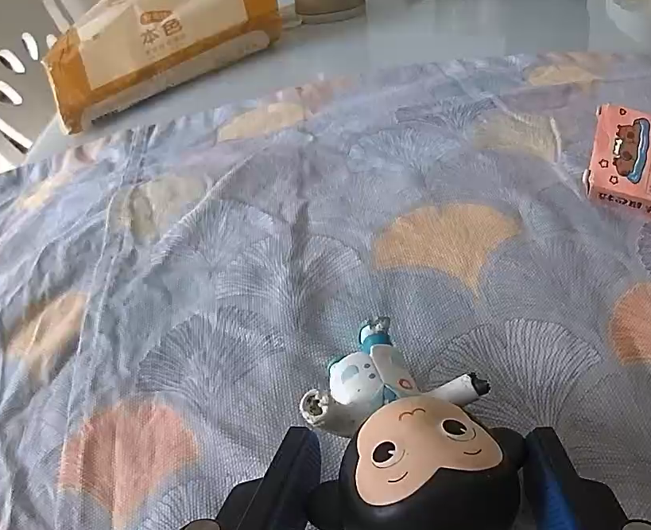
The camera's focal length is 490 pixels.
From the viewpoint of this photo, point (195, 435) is 14.0 centimeters away.
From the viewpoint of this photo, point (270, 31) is 37.5 centimeters away.
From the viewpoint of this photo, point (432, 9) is 42.1 centimeters away.
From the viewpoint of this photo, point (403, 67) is 30.9 centimeters away.
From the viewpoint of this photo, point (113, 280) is 20.0 centimeters away.
